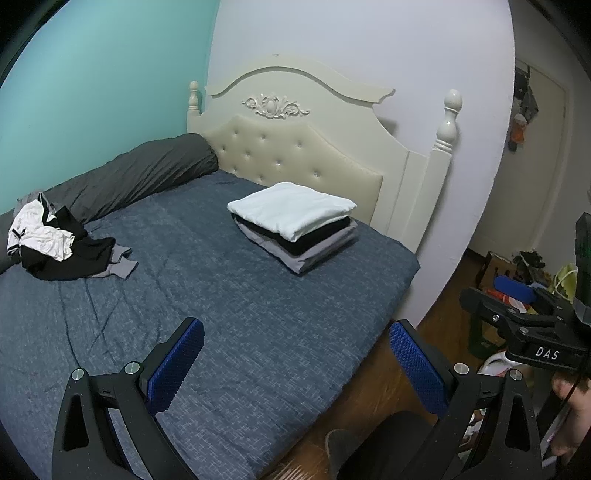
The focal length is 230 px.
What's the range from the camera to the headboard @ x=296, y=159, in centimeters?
83 centimeters.
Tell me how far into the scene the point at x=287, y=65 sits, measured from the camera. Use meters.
0.66 meters.
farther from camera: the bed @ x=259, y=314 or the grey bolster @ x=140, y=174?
The grey bolster.
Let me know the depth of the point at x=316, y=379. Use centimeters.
36 centimeters.
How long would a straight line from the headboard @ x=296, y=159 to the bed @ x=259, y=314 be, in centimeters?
62 centimeters.
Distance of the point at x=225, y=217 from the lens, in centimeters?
78 centimeters.
